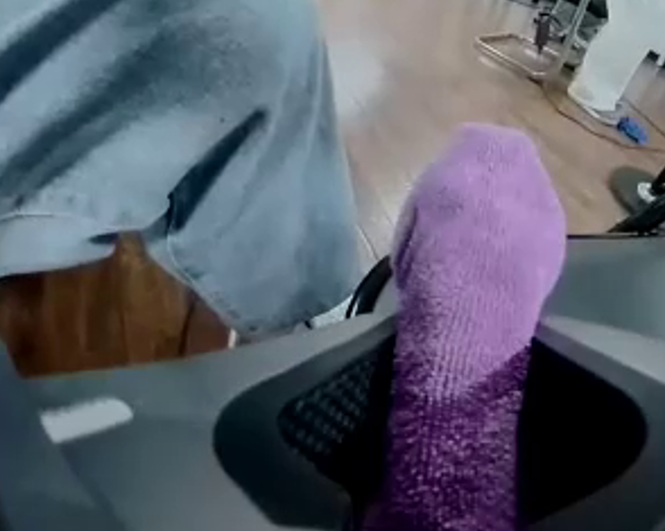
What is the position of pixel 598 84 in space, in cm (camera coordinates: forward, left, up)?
(92.4, -101.7, 67.1)

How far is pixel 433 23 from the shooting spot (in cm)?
144.8

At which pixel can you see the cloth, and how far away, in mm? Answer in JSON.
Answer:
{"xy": [471, 299], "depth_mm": 79}

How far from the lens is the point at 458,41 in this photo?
1326mm

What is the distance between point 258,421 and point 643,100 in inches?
84.93

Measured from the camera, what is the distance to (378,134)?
871 millimetres

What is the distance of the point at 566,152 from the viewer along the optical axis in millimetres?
870

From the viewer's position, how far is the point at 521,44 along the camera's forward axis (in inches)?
55.05

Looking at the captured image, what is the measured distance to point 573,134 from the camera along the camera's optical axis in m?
0.933

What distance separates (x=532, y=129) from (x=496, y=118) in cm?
13.7

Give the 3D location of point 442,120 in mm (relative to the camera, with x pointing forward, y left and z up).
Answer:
(926, -311, 426)

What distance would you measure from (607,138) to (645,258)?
3.867ft

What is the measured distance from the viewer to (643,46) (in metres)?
0.710

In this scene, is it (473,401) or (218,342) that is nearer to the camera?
(473,401)

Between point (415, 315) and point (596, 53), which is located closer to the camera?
point (415, 315)

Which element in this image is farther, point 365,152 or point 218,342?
point 365,152

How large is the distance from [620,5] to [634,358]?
143.4 cm

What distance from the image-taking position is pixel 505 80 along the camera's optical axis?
1.124 m
